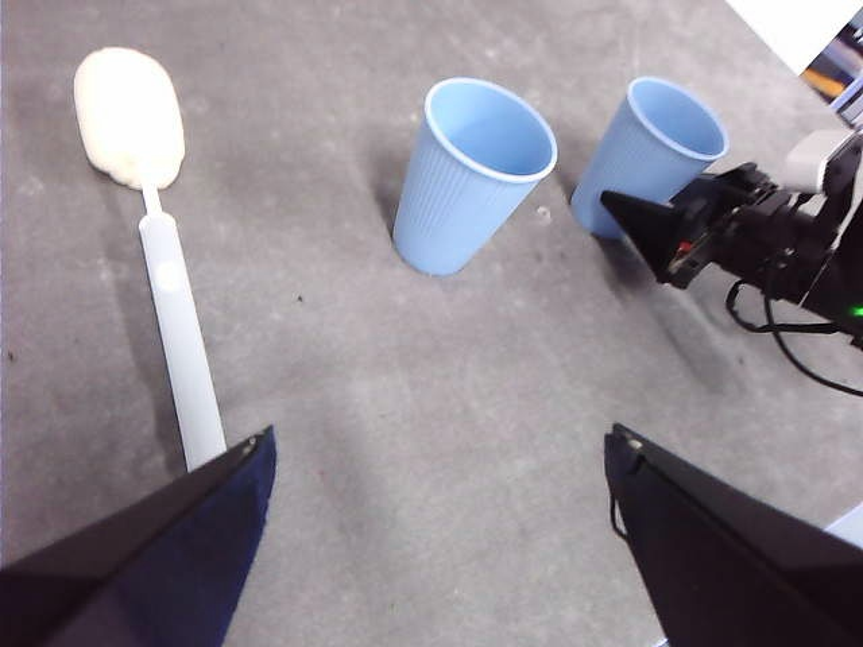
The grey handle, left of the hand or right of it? left
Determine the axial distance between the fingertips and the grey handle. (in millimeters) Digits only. 167
